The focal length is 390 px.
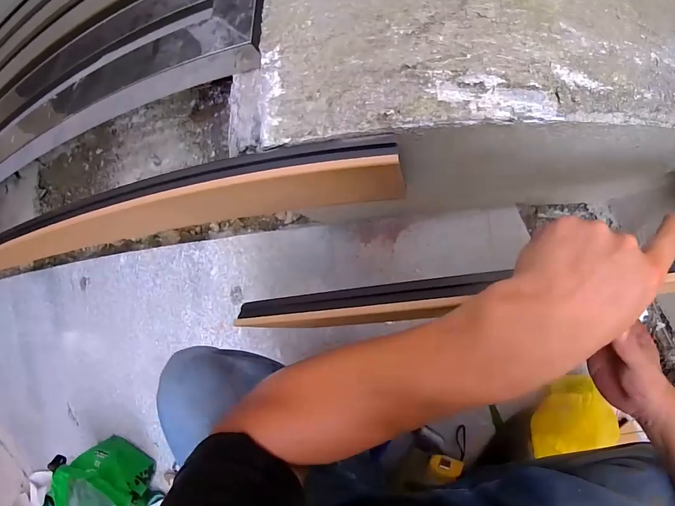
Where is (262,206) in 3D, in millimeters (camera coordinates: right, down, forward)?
(-173, -106, 871)

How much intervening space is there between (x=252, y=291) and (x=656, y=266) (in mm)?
718

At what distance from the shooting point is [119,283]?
2.896 ft

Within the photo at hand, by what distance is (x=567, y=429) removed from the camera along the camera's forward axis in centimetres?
56.0

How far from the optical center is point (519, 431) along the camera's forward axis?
63.8 centimetres

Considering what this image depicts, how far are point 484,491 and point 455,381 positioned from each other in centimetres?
34.9

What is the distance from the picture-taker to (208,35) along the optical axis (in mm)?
321

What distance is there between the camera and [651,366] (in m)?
0.26

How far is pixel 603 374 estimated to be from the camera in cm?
33.1

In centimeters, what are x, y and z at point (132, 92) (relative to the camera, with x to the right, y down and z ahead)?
(-26.2, -20.0, 40.3)

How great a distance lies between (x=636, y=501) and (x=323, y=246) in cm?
65.4

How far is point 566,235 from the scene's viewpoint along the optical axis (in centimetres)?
19.9

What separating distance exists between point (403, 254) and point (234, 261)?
13.88 inches

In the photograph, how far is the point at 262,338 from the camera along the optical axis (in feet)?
2.64

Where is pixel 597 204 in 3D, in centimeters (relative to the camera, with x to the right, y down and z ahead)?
(53.5, -11.6, 68.1)

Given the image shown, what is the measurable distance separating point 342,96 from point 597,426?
2.152 feet

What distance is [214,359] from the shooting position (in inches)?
15.17
